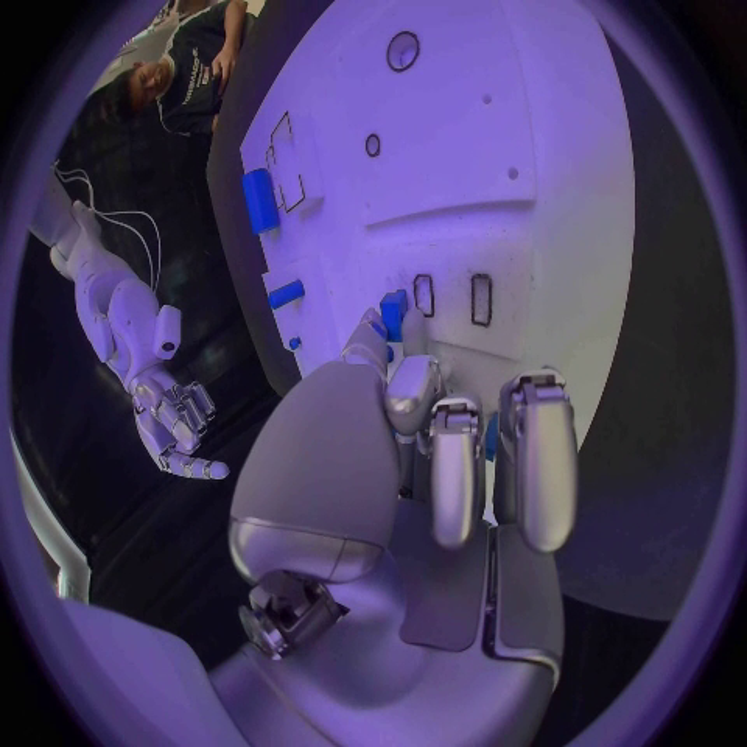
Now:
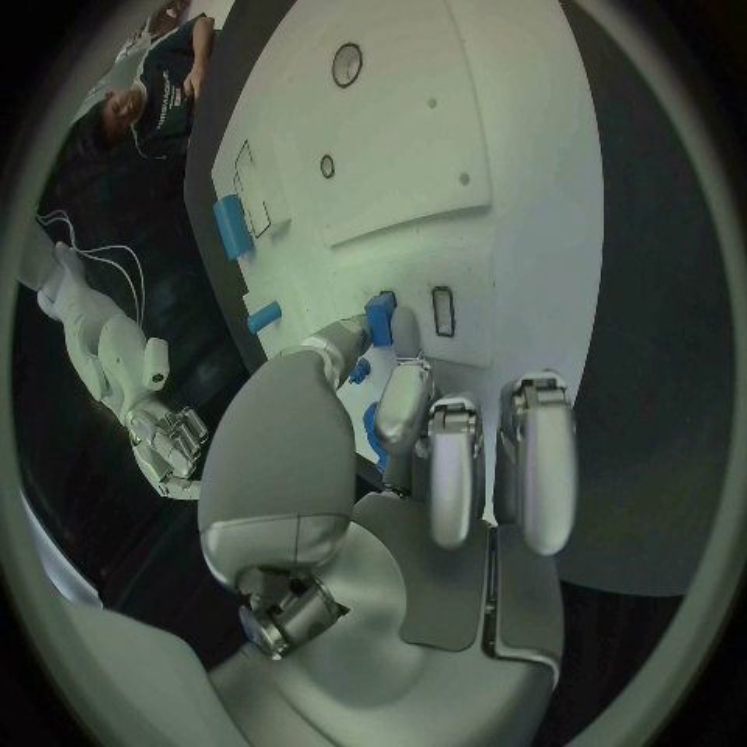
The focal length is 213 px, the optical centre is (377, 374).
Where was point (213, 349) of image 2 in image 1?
[223, 330]
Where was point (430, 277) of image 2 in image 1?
[470, 264]
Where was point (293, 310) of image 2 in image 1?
[317, 290]
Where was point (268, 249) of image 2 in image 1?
[296, 226]
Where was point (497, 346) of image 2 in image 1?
[529, 340]
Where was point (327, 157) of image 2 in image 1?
[374, 137]
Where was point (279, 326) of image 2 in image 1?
[300, 305]
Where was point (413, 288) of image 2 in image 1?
[451, 274]
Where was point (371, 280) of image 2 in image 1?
[407, 263]
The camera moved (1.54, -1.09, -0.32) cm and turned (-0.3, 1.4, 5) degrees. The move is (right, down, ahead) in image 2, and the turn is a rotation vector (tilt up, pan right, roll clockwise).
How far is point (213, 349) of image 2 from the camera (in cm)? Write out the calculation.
In image 1: (223, 330)
Lens distortion: too large to triangulate
Depth by eye ~ 90.0 cm
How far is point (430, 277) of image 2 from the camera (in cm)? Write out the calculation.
In image 1: (470, 264)
Lens distortion: too large to triangulate
Depth by eye ~ 10.5 cm
